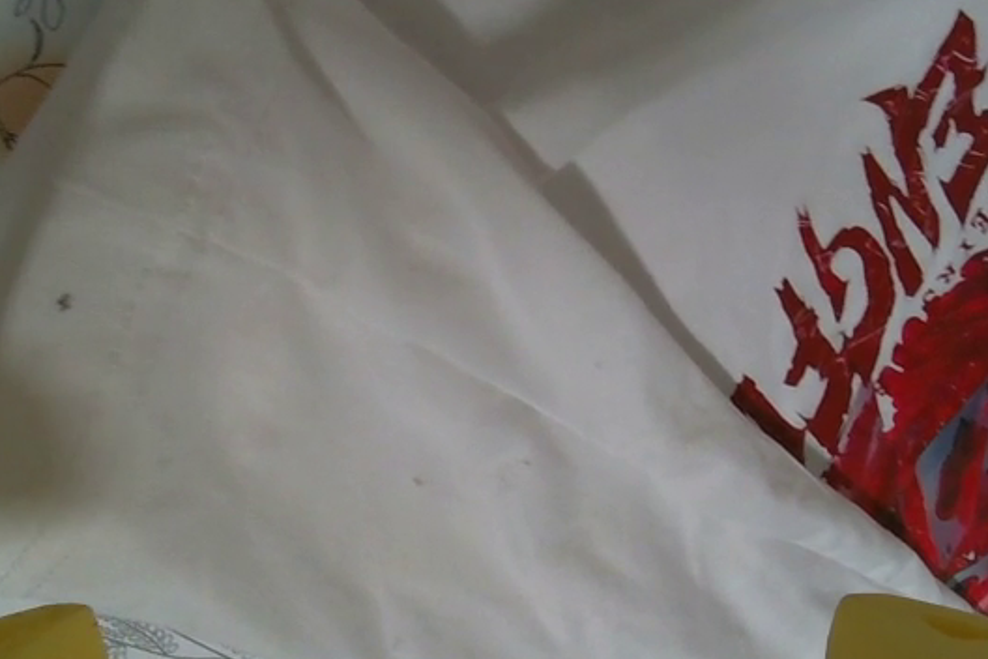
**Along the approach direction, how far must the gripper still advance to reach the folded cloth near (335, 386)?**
Around 0.061 m to go.

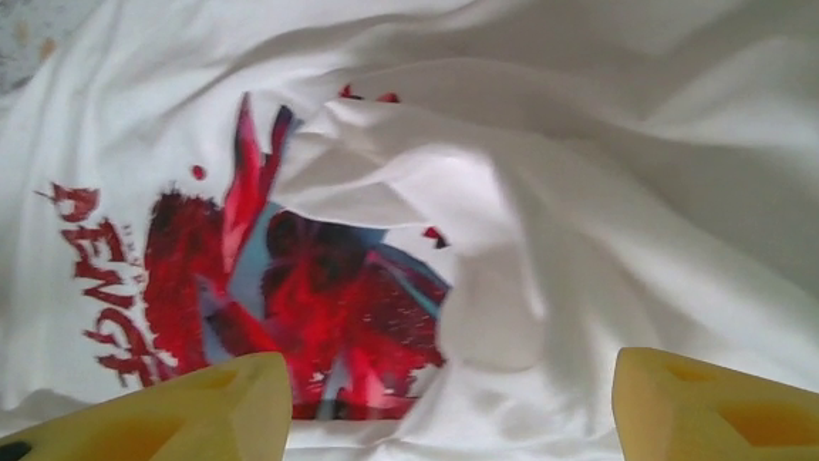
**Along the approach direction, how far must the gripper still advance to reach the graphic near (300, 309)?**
Around 0.127 m to go.

